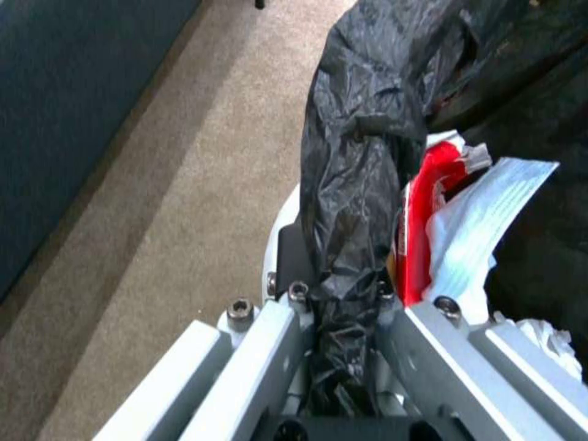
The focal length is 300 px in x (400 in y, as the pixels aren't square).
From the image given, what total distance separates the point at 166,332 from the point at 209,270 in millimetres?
101

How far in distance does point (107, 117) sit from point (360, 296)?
0.40 m

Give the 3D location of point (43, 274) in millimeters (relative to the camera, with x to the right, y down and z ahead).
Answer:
(-424, 68, 503)

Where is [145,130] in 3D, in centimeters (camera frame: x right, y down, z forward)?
(-30.7, -14.1, 61.6)

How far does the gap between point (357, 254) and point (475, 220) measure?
0.09 metres

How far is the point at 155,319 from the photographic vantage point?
0.49 metres

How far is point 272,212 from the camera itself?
1.877 feet

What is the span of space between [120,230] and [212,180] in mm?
177

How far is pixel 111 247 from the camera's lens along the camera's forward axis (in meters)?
0.53

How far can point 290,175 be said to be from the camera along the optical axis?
1.983ft

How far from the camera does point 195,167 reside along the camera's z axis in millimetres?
596

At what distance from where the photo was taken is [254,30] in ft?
2.44

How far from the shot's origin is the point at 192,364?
0.251ft

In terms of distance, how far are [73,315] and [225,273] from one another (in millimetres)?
247

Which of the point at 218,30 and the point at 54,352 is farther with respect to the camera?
the point at 218,30

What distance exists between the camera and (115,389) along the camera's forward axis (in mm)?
453

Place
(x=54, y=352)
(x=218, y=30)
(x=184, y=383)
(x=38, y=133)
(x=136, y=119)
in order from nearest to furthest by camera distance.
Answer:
(x=184, y=383) → (x=38, y=133) → (x=54, y=352) → (x=136, y=119) → (x=218, y=30)

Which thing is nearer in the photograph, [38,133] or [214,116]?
[38,133]

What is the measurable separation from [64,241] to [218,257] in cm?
27.3

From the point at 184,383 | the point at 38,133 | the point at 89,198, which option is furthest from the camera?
the point at 89,198

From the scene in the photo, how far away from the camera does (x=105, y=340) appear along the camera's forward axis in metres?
0.47

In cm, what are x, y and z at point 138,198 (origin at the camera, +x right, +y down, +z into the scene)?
(-29.3, -3.2, 56.4)

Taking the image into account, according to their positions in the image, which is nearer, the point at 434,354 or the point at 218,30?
the point at 434,354
